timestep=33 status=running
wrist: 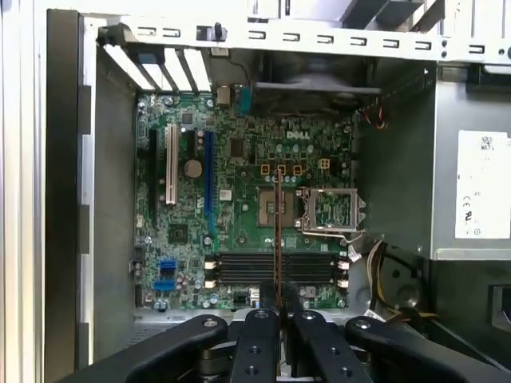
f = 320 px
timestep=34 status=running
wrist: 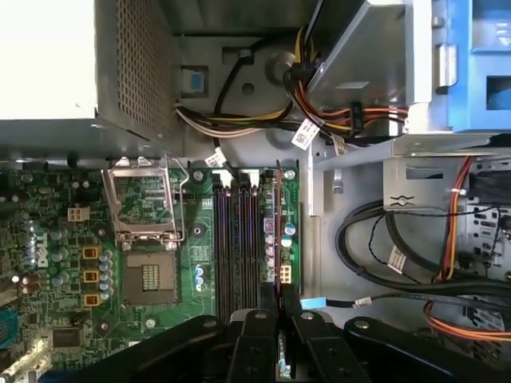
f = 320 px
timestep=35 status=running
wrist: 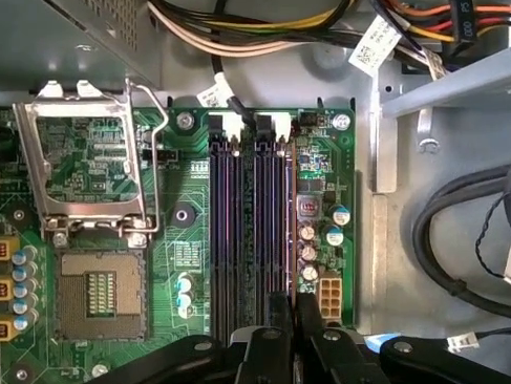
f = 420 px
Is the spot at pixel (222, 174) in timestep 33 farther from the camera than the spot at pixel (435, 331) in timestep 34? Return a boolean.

true

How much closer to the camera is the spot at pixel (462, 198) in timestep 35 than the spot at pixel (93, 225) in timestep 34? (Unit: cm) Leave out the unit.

4.8

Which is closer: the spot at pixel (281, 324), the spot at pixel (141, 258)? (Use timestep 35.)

spot at pixel (281, 324)

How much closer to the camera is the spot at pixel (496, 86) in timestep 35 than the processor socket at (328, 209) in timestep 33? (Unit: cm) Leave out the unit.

25.6

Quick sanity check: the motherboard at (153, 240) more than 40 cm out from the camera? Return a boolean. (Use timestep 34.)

false

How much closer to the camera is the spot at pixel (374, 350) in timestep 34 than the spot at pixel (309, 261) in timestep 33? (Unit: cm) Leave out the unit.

26.4

